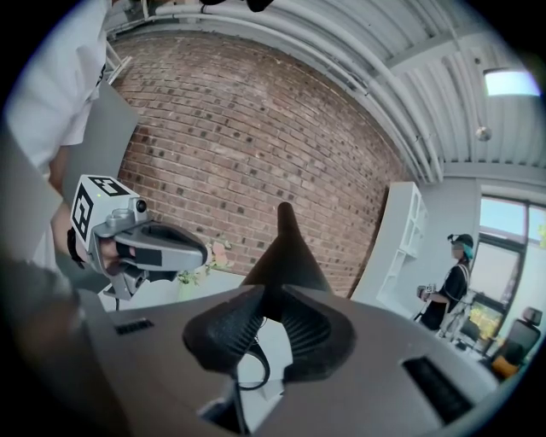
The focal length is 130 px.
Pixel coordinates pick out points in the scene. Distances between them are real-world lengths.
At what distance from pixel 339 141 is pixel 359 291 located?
143.6 cm

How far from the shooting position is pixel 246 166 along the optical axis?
0.705 m

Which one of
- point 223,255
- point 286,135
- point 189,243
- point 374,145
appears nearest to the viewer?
point 189,243

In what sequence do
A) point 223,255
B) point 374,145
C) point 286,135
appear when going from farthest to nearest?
point 374,145, point 286,135, point 223,255

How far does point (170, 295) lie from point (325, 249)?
103.6 cm

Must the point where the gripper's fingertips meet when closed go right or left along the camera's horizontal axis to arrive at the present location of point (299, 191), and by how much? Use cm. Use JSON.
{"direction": "right", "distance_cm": 18.1}

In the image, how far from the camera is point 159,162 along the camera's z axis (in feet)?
1.805

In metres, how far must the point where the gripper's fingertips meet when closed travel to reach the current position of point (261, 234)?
0.700

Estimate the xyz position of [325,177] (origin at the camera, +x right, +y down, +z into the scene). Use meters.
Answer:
(0.378, -0.310, 0.873)

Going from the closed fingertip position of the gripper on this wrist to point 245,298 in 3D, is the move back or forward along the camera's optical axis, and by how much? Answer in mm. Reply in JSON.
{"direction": "back", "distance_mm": 24}

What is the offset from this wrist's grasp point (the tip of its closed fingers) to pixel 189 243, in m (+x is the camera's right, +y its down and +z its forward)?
(-0.092, -0.026, 0.030)

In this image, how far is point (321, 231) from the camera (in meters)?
0.940

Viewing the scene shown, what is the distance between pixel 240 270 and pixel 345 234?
0.903 metres

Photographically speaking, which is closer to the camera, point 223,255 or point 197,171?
point 223,255

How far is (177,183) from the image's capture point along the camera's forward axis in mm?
605

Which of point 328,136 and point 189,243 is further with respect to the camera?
point 328,136

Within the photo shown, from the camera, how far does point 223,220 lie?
0.719 meters

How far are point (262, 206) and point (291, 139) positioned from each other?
1.581 feet

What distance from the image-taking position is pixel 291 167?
0.785 metres

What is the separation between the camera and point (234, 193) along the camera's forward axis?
0.712 m

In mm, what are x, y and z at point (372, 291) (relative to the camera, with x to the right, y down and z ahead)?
(957, 686, 972)

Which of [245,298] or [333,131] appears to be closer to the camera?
[245,298]

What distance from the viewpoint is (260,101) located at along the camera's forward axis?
25.58 inches

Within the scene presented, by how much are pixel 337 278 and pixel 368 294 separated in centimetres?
37.5

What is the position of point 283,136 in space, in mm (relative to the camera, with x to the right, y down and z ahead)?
(65, -539, 734)

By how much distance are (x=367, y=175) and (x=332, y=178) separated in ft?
1.510

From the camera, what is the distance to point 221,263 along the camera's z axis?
14.08 inches
